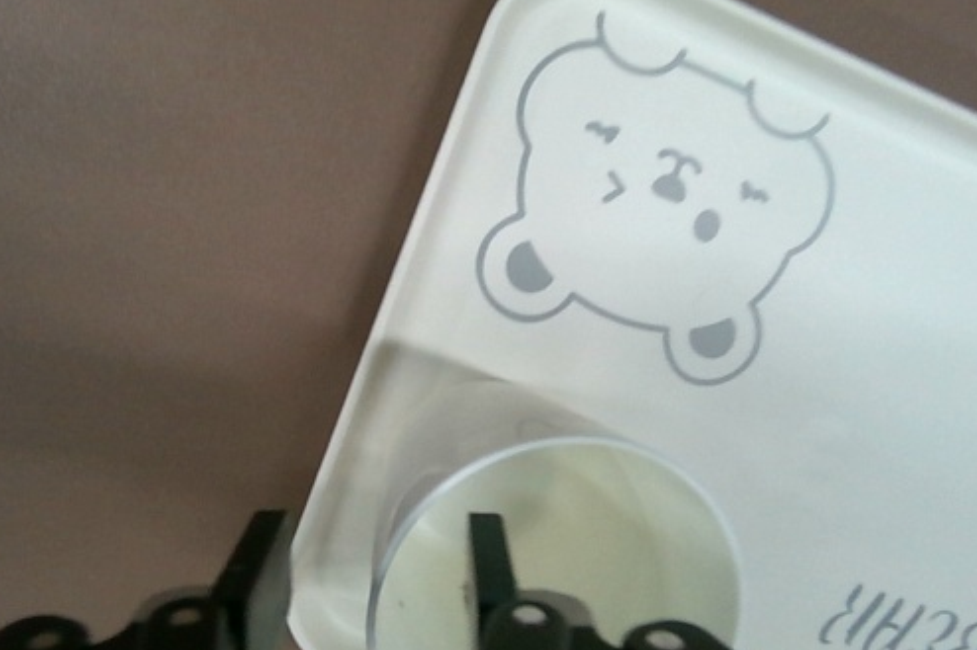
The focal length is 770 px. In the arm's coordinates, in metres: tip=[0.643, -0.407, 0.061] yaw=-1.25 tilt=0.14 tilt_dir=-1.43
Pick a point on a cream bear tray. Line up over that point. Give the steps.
Cream bear tray: at (705, 230)
Spot straight below the gripper: (375, 582)
Gap right in the picture ≈ 0.104 m
Gap up in the picture ≈ 0.071 m
Picture right, in the arm's axes = (cos(yaw), sin(yaw)) = (cos(-1.25), sin(-1.25)) = (0.315, -0.949)
Picture up, in the arm's axes = (-sin(yaw), cos(yaw)) = (0.949, 0.315)
Move = gap right · picture right + gap up · picture up = 0.104 · (0.315, -0.949) + 0.071 · (0.949, 0.315) = (0.100, -0.076) m
New position = tip + move = (0.643, -0.407) + (0.100, -0.076) = (0.743, -0.483) m
Distance to move = √(0.100² + (-0.076)²) = 0.126 m
Lined up before the move (within 0.02 m)? 0.126 ≥ 0.02, so no
